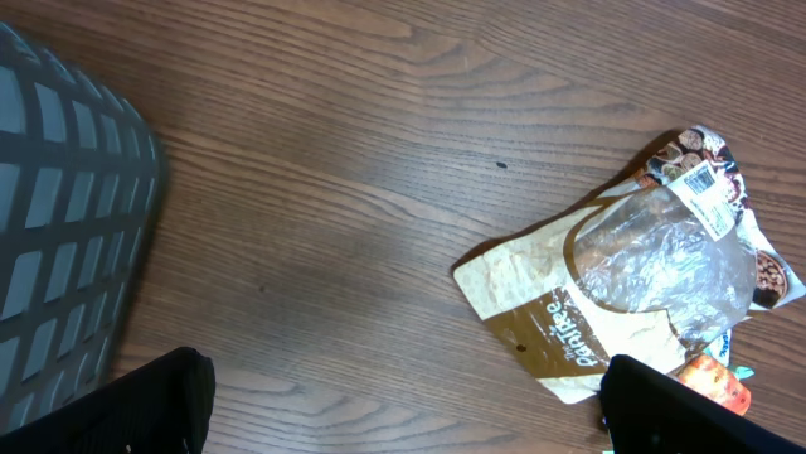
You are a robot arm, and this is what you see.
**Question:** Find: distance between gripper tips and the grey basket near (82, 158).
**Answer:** Approx. 7.2 inches

